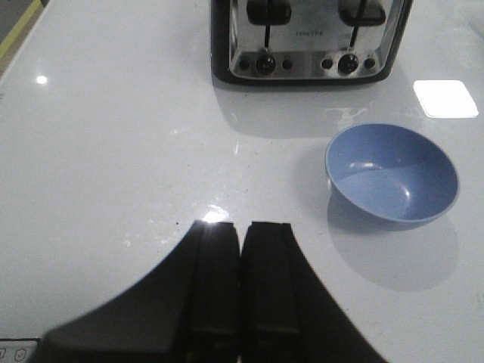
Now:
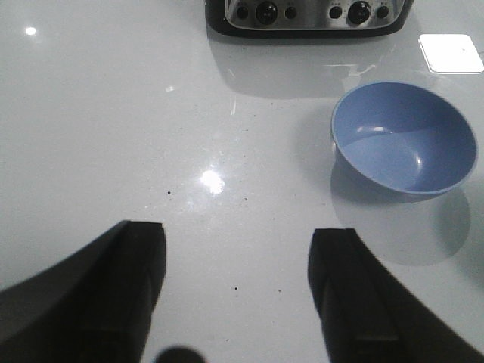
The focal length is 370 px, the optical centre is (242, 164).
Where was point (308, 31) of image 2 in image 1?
[303, 79]
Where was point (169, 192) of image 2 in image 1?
[177, 223]
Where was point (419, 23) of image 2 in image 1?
[405, 71]
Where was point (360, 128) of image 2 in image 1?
[352, 164]
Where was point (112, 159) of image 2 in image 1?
[124, 193]
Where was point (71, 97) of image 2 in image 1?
[88, 138]
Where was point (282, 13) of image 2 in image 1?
[279, 65]
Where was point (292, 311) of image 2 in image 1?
hidden
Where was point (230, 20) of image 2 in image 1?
[233, 70]
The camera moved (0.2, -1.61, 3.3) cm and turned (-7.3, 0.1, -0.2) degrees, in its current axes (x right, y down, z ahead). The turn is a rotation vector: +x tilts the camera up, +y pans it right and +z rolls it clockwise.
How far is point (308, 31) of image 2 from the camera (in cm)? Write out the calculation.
Same point in image 1: (303, 79)
Lens distortion: small
Corrected for the turn = (303, 79) rotated by (7.3, -0.1, 0.2) degrees = (305, 28)
Shift in x = 305 - 308 = -3 px, too small to triangulate
Estimated depth ≈ 48.3 cm
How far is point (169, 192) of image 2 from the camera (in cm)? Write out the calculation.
Same point in image 1: (177, 223)
Lens distortion: small
Corrected for the turn = (177, 223) rotated by (7.3, -0.1, 0.2) degrees = (177, 175)
Shift in y = 175 - 192 = -17 px
Pixels from centre = 175 - 164 = 11 px
Depth = (focal length * move down - pixels from centre * move ahead) / shift = (370 * (-1.61) - 11 * 3.3) / (-17) = (-595.7 - 36.3) / (-17) = -632 / (-17) = 37.2 cm
